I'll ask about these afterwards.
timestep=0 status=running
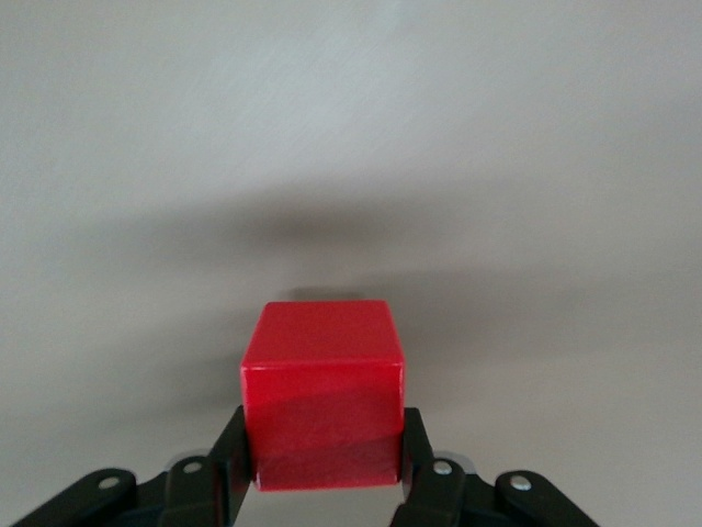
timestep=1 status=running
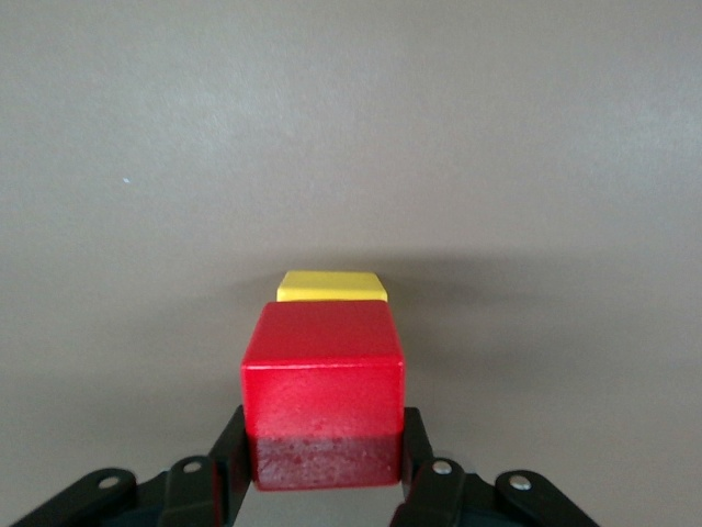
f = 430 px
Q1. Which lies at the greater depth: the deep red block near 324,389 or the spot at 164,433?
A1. The spot at 164,433

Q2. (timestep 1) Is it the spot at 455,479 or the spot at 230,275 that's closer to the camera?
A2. The spot at 455,479

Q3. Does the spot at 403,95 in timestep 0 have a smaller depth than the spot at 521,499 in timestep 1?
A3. No

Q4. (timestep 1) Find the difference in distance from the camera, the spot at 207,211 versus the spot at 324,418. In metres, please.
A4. 0.096m

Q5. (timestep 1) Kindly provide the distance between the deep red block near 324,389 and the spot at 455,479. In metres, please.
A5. 0.044m

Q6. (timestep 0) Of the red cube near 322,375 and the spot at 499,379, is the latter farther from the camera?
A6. Yes

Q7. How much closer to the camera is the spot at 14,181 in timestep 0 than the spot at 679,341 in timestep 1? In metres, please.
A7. 0.070m

